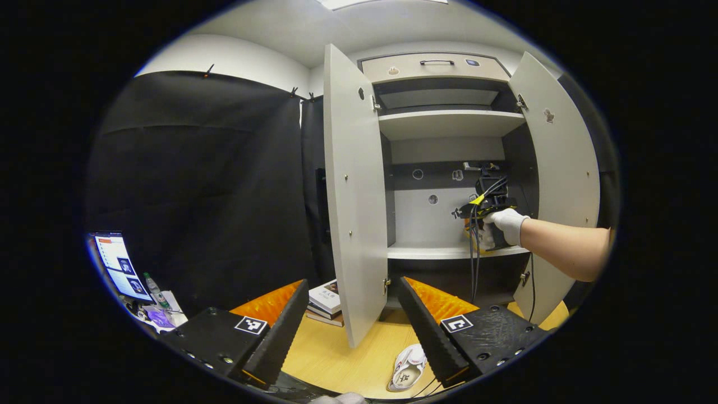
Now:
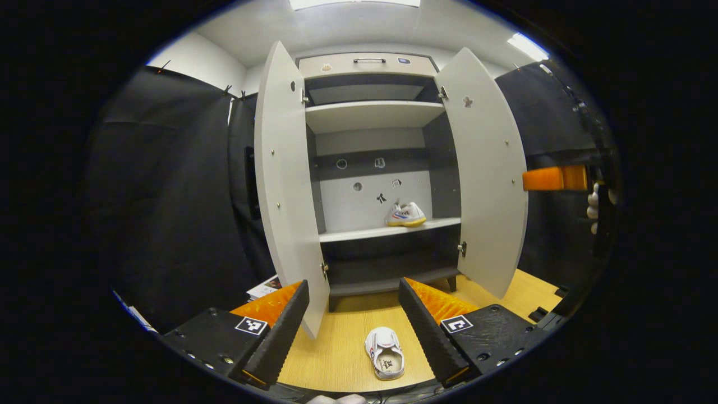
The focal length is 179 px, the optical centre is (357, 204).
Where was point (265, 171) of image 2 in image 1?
[334, 199]
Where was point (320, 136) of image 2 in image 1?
[395, 142]
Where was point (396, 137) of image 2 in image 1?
[475, 146]
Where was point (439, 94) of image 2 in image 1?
[517, 103]
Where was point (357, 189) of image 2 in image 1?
[432, 202]
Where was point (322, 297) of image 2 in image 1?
[375, 307]
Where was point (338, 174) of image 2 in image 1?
[414, 184]
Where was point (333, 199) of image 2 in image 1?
[407, 211]
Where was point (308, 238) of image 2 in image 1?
[375, 256]
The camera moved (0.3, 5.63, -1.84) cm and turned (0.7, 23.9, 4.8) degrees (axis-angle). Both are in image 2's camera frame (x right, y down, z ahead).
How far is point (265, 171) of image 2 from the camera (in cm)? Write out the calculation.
Match in image 1: (334, 199)
Lens distortion: too large to triangulate
Estimated depth ~ 23.0 cm
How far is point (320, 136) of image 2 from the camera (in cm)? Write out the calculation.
Match in image 1: (395, 142)
Lens distortion: too large to triangulate
Estimated depth ~ 71.0 cm
